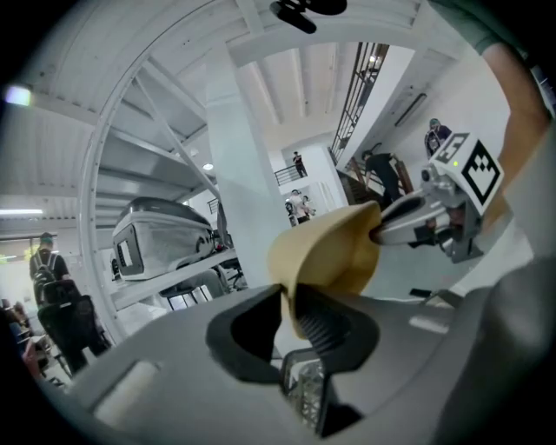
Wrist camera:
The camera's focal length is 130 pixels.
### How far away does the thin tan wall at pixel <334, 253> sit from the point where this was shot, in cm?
approx. 15.3 centimetres

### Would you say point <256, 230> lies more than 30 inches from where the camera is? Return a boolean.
false

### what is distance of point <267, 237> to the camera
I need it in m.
approx. 0.458 metres

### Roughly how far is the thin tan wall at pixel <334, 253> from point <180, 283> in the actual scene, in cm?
approx. 161.1 centimetres

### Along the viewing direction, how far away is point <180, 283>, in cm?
approx. 110.6 centimetres

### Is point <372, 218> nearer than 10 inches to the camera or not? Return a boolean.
true

